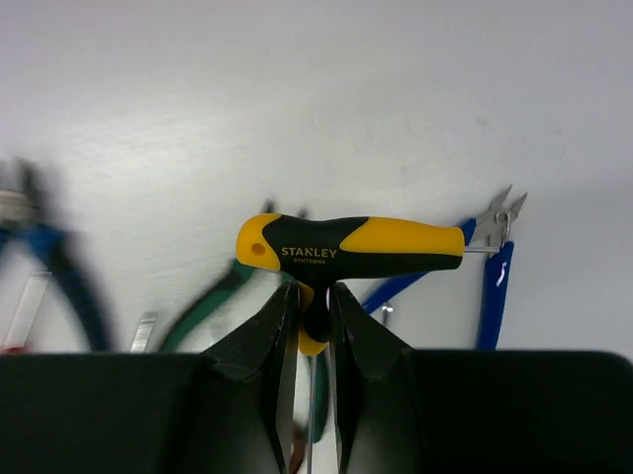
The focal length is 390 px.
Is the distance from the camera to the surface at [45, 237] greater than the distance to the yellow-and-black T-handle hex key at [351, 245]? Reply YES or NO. YES
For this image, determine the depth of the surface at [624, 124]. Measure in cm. 23 centimetres
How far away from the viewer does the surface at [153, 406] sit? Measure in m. 0.03 metres
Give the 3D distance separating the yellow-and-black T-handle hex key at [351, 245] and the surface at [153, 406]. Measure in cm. 10 centimetres
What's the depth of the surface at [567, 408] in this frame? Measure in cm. 3 centimetres
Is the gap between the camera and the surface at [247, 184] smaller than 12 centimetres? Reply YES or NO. NO
